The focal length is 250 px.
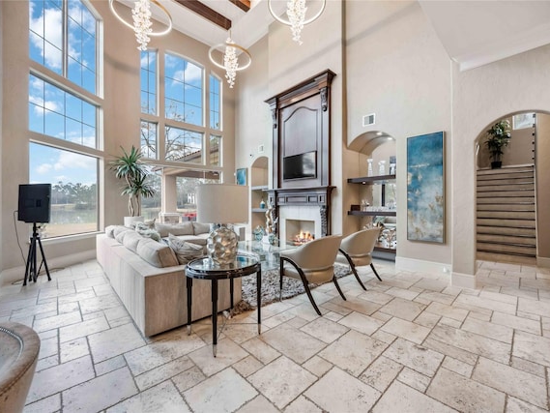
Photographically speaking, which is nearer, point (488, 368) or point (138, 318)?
point (488, 368)

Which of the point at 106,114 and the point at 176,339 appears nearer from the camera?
the point at 176,339

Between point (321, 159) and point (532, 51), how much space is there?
3.54m

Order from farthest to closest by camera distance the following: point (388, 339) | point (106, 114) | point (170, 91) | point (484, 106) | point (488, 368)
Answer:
point (170, 91) > point (106, 114) > point (484, 106) > point (388, 339) > point (488, 368)

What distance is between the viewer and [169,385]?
171 cm

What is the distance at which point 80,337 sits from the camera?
2.39 metres

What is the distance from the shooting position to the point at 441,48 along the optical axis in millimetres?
3974

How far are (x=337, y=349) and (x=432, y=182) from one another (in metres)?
3.28

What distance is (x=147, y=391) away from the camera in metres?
1.66

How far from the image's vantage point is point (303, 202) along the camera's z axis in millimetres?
6046

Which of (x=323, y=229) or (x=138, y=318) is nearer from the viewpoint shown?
(x=138, y=318)

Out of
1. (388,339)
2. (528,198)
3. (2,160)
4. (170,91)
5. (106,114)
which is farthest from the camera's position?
(170,91)

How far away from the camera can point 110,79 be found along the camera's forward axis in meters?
6.47

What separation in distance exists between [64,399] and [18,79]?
16.6 ft

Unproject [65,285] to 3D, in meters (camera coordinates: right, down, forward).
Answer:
(-3.03, 1.15, 3.87)

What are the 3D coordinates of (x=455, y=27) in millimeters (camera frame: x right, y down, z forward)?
(2180, -2150, 2947)

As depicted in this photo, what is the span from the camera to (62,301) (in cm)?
326

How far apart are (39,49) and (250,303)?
5844 millimetres

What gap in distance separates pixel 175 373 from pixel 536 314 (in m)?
3.56

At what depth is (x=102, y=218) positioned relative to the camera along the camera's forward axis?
6219mm

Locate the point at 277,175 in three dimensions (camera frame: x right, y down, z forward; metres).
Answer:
(0.10, -0.83, 6.82)

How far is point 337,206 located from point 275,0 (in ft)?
17.6

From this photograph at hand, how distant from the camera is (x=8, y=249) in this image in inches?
165
